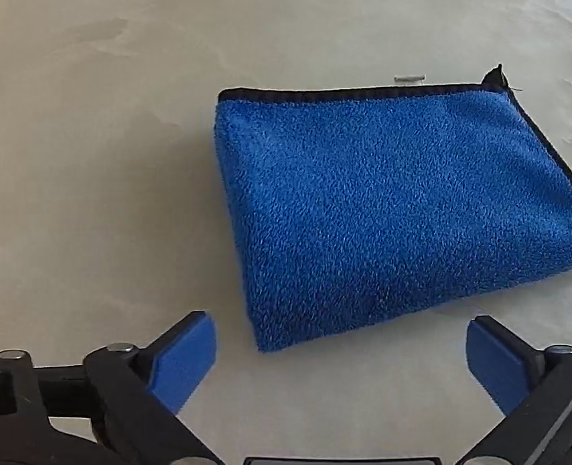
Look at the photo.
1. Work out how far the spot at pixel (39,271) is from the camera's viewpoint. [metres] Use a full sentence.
The camera is separated from the spot at pixel (39,271) by 0.230 m.
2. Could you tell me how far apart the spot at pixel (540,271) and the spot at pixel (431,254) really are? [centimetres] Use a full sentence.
Measured point to point, the spot at pixel (540,271) and the spot at pixel (431,254) are 6.5 cm apart.
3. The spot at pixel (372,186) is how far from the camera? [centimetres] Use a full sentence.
In camera coordinates, the spot at pixel (372,186) has a depth of 23.9 cm.
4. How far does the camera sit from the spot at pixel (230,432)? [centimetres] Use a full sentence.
Relative to the camera, the spot at pixel (230,432) sits at a depth of 19.3 cm.
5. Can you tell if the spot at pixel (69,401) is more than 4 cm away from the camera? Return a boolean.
True
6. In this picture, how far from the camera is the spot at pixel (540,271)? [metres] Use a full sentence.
Looking through the camera, the spot at pixel (540,271) is about 0.226 m away.
